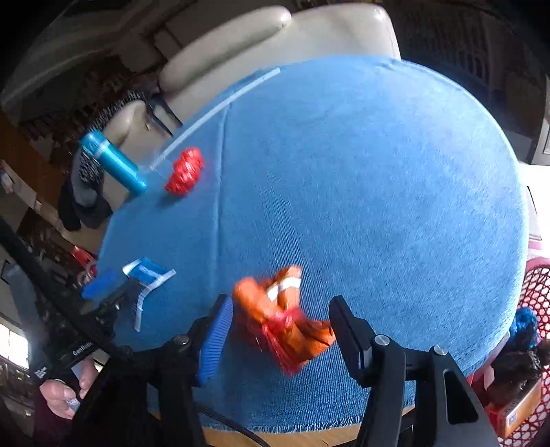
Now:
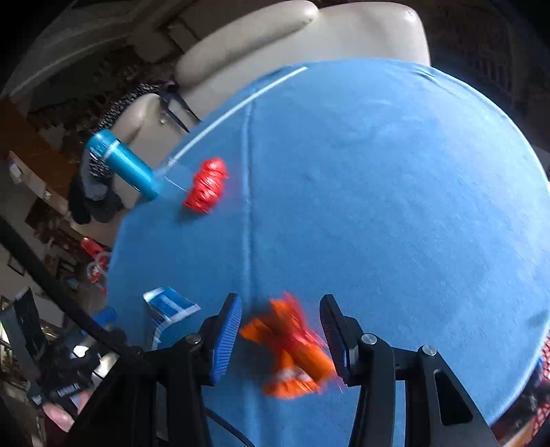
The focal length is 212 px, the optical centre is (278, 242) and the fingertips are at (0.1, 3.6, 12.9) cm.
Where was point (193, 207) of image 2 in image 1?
[173, 189]
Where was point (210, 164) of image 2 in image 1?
[188, 152]
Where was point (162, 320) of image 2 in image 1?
[143, 288]
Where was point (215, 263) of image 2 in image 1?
[189, 233]
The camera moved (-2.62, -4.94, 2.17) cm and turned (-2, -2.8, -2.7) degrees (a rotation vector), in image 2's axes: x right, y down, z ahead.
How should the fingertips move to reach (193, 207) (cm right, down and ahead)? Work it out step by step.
In image 1: (173, 189)
Lens distortion: too large to triangulate
Depth by eye ≈ 27.1 cm
Right of the camera ≈ -11.8 cm
Down from the camera ≈ -4.8 cm
From the fingertips = (right, down, depth) - fingertips = (-11.8, -4.8, 27.1) - (0.1, 3.6, 12.9) = (-11.9, -8.4, 14.2) cm
Between the fingers? no
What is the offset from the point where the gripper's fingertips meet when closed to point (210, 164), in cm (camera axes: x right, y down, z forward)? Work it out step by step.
In image 1: (188, 152)
Lens distortion: too large to triangulate
Depth by eye ≈ 26.7 cm
Right of the camera ≈ -9.4 cm
Down from the camera ≈ -10.8 cm
From the fingertips = (right, down, depth) - fingertips = (-9.4, -10.8, 26.7) - (0.1, 3.6, 12.9) = (-9.5, -14.4, 13.8) cm
Between the fingers? no
